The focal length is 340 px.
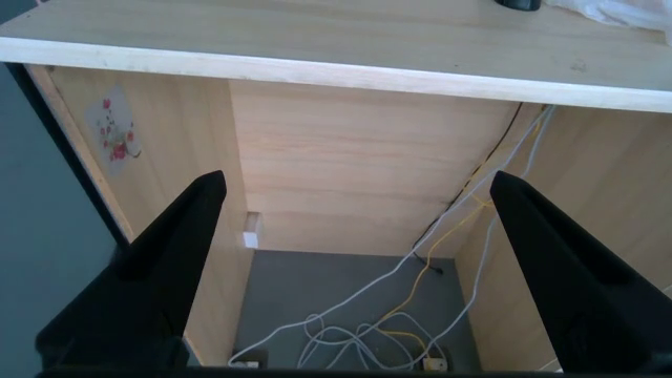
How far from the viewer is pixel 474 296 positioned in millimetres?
1124

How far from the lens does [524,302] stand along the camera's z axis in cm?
88.6

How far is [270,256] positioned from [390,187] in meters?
0.500

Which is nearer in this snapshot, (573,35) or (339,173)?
(573,35)

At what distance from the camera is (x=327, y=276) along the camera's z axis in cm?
120.2

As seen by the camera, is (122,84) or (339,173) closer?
(122,84)

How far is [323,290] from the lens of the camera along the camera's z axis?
117.0 cm

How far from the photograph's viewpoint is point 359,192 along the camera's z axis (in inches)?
40.68

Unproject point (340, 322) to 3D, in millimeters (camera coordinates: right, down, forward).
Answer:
(4, 390, 1106)

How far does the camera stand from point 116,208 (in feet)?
1.255

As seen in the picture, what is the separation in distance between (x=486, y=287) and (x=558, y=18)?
84.7 centimetres

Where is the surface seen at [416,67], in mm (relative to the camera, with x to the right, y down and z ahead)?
(53, -91, 245)

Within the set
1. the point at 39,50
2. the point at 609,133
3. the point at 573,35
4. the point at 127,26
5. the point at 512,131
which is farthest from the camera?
the point at 512,131

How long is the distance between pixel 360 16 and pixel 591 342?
1.033 feet

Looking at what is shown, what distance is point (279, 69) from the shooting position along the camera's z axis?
240 millimetres

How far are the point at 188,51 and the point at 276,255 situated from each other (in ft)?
3.441

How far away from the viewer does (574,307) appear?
8.8 cm

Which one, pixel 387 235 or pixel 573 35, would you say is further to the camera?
pixel 387 235

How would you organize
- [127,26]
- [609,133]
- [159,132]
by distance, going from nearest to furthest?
[127,26] → [159,132] → [609,133]

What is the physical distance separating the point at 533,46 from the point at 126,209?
1.441 ft

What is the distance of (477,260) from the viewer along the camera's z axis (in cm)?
111.7

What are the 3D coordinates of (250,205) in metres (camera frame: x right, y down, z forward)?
(-0.269, 0.021, 1.063)

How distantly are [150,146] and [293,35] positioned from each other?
10.48 inches
